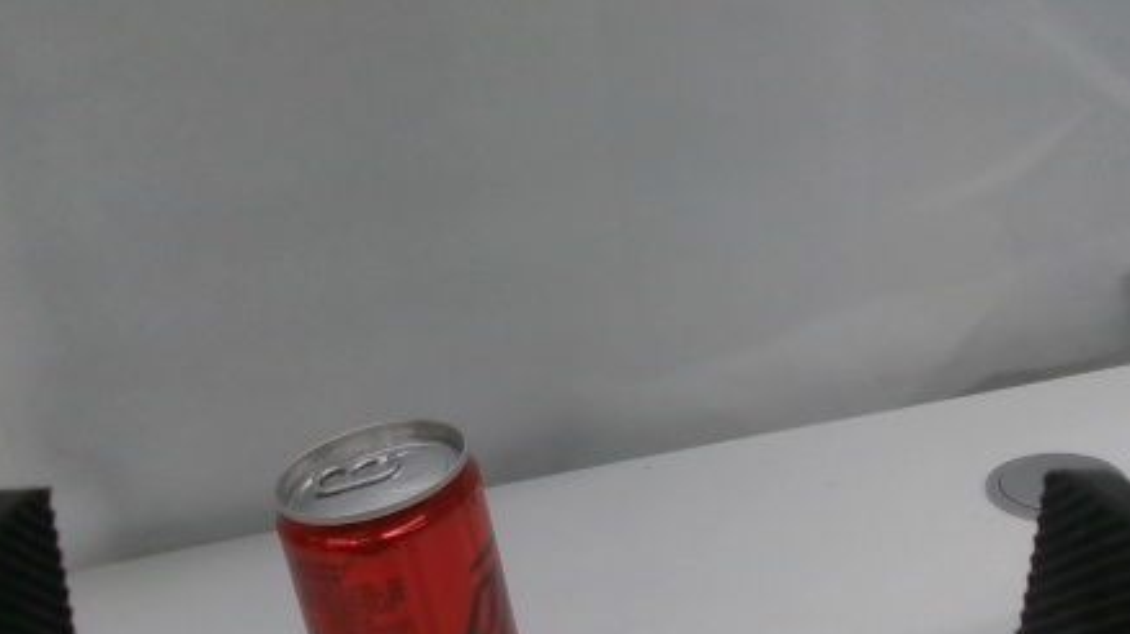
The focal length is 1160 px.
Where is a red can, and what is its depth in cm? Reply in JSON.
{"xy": [383, 521], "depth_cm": 29.3}
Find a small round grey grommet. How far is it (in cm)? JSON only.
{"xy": [1017, 475], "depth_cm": 52.8}
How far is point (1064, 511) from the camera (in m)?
0.112
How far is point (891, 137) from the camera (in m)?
0.602
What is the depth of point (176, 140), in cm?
57.6
